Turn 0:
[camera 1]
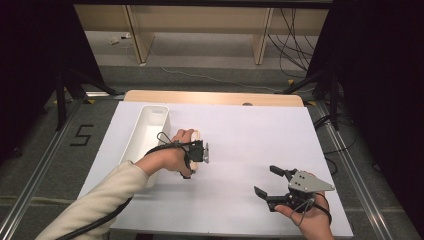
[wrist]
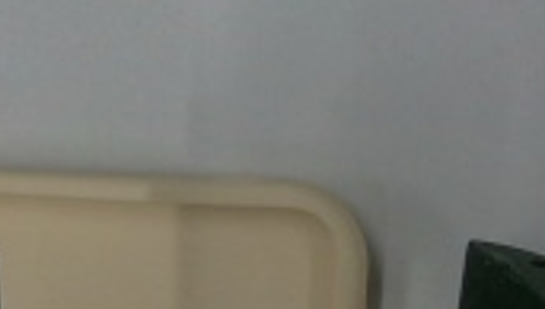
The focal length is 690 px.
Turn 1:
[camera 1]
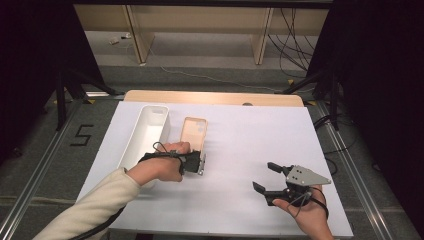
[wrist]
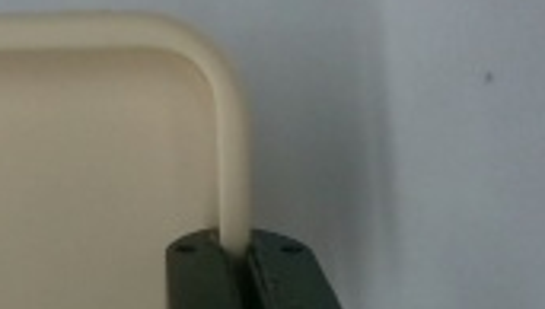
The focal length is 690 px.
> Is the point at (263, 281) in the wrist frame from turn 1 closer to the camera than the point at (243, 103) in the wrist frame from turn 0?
yes
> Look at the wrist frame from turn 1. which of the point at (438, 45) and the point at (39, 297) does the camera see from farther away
the point at (438, 45)
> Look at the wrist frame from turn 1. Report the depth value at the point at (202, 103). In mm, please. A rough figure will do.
about 93 mm
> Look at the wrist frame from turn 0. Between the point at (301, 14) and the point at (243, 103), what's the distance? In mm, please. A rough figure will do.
about 20 mm
